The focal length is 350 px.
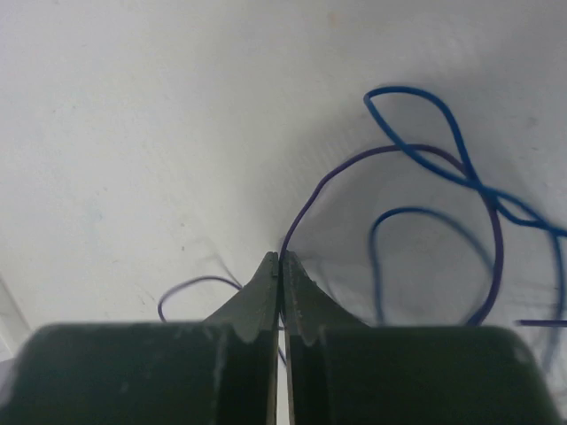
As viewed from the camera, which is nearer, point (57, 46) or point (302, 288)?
point (302, 288)

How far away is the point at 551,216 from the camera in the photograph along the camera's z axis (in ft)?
0.30

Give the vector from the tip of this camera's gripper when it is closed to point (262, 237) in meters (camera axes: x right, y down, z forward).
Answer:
(-0.008, -0.008, 0.005)

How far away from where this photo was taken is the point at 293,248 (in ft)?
0.48

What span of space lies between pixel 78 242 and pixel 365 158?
0.25 metres

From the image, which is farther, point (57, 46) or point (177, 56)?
point (57, 46)

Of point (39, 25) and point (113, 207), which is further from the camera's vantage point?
point (113, 207)

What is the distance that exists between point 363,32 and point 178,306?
0.631 ft

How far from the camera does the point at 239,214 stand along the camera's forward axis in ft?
0.51

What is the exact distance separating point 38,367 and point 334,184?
103 mm

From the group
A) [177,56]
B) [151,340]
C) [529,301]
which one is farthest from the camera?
[177,56]

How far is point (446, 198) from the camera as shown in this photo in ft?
0.34

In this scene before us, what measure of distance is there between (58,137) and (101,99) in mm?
64

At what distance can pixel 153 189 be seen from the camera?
184mm

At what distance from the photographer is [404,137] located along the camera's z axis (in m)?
0.10

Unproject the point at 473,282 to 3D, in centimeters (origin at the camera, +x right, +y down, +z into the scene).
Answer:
(6.1, 2.1, 11.0)

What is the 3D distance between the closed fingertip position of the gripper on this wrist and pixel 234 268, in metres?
0.04

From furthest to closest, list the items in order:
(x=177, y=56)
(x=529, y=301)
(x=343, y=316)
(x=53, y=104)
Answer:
1. (x=53, y=104)
2. (x=177, y=56)
3. (x=529, y=301)
4. (x=343, y=316)

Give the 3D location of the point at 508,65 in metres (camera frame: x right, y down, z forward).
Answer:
(0.054, -0.037, 0.082)

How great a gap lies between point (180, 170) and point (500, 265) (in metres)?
0.14

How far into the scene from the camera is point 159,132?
0.531 feet

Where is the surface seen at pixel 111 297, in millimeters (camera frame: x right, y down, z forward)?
(-142, 66, 280)

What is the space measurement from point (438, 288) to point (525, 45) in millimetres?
75

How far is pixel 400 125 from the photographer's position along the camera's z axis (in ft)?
0.33

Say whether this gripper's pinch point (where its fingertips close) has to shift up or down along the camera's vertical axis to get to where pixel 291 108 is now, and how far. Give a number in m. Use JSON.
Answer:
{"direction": "up", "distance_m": 0.055}

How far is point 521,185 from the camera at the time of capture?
91 mm

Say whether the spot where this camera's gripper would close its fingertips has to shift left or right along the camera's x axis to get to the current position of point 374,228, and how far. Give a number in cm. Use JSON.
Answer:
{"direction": "right", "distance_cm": 3.3}
